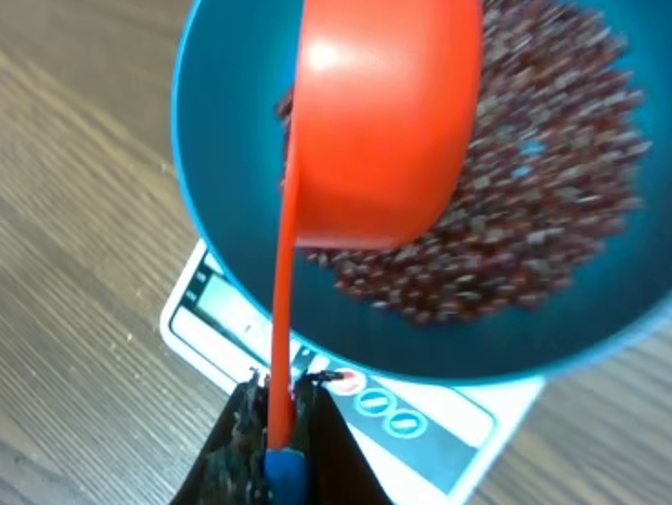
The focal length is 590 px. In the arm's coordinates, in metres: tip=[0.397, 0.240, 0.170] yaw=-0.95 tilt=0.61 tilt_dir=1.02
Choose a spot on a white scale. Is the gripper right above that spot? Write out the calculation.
White scale: at (434, 431)
Spot straight below the gripper: (369, 354)
Gap right in the image ≈ 0.014 m
Gap up in the image ≈ -0.039 m
Image right, in the arm's axes = (cos(yaw), sin(yaw)) = (cos(-0.95), sin(-0.95)) = (0.582, -0.813)
Image up, in the arm's axes = (-sin(yaw), cos(yaw)) = (0.813, 0.582)
Move = gap right × image right + gap up × image up = 0.014 × (0.582, -0.813) + (-0.039) × (0.813, 0.582) = (-0.024, -0.034) m
New position = tip + move = (0.397, 0.240) + (-0.024, -0.034) = (0.373, 0.206) m
Distance to move = √((-0.024)² + (-0.034)²) = 0.042 m
Lined up (within 0.02 m)? 0.042 ≥ 0.02, so no
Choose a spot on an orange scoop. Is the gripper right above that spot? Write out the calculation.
Orange scoop: at (388, 39)
Spot straight below the gripper: (369, 354)
Gap right in the image ≈ 0.018 m
Gap up in the image ≈ 0.055 m
Image right, in the arm's axes = (cos(yaw), sin(yaw)) = (cos(-0.95), sin(-0.95)) = (0.582, -0.813)
Image up, in the arm's axes = (-sin(yaw), cos(yaw)) = (0.813, 0.582)
Move = gap right × image right + gap up × image up = 0.018 × (0.582, -0.813) + 0.055 × (0.813, 0.582) = (0.055, 0.017) m
New position = tip + move = (0.397, 0.240) + (0.055, 0.017) = (0.452, 0.257) m
Distance to move = √(0.055² + 0.017²) = 0.058 m
Lined up (within 0.02 m)? 0.058 ≥ 0.02, so no
